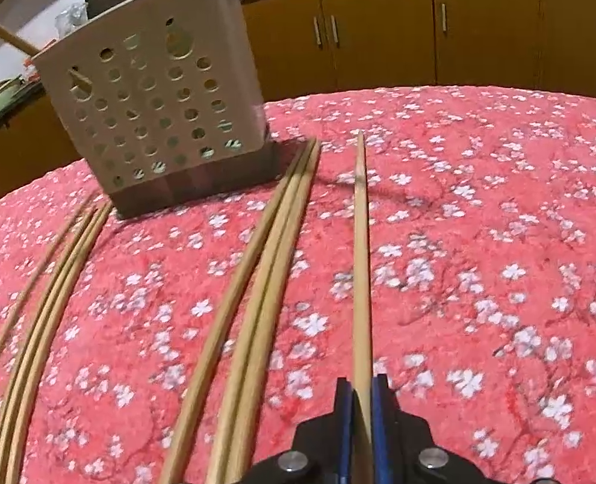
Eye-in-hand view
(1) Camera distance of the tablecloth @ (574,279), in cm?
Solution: About 13.4 cm.
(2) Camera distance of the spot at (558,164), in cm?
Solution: About 20.3 cm.
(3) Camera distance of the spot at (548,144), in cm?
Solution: About 22.2 cm.
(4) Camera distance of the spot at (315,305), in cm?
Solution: About 15.9 cm.
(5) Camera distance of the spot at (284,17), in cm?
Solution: About 112.6 cm.
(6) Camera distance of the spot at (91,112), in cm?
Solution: About 20.4 cm.
